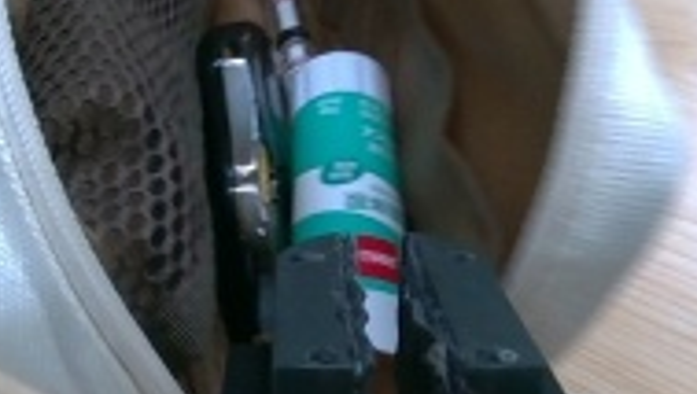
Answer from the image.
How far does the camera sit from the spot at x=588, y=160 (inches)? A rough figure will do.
4
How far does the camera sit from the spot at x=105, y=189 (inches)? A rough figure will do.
5
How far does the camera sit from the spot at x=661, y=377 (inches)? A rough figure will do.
7
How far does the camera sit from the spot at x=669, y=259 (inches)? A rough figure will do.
8
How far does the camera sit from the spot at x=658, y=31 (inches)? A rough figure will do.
11
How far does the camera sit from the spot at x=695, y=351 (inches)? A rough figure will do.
8
